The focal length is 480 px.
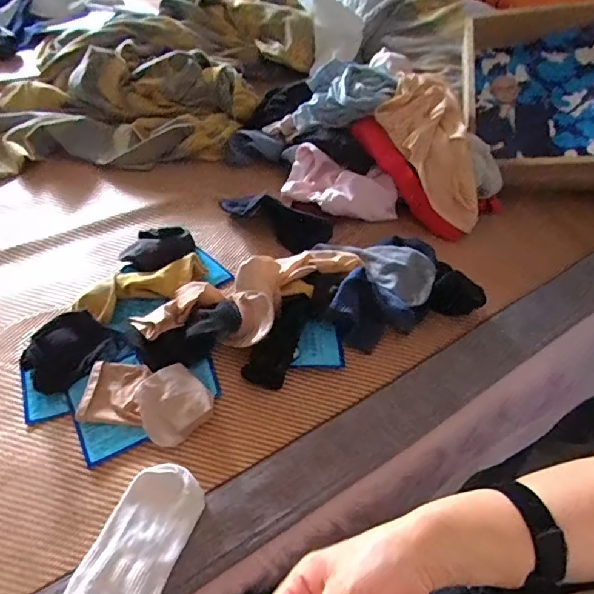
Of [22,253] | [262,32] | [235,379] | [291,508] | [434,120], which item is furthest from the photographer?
[262,32]

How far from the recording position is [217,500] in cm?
47.5

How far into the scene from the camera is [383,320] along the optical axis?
23.24 inches

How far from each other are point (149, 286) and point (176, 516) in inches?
10.76

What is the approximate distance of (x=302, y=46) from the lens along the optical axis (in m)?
1.055

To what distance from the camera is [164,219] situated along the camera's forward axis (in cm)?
72.6

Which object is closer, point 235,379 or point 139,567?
point 139,567

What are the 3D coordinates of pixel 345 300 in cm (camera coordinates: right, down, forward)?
(5.9, 0.5, 57.9)

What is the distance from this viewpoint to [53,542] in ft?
1.442

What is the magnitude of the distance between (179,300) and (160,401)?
12.7 cm

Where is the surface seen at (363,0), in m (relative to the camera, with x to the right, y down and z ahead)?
(0.154, -0.688, 1.111)

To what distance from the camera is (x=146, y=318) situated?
0.558m

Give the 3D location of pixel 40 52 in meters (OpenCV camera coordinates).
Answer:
(-0.530, -0.506, 0.989)

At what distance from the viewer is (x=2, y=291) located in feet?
2.017

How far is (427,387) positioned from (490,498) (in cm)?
22.4

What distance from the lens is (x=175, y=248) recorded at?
654 millimetres

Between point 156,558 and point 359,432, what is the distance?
0.238 meters

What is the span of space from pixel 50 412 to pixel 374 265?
42.5 centimetres

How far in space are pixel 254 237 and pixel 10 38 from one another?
827 millimetres

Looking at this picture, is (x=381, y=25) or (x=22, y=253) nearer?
(x=22, y=253)

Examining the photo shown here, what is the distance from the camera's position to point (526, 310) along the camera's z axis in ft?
2.193

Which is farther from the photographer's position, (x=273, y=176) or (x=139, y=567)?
(x=273, y=176)

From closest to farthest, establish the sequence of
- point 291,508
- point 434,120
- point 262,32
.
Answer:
point 291,508, point 434,120, point 262,32
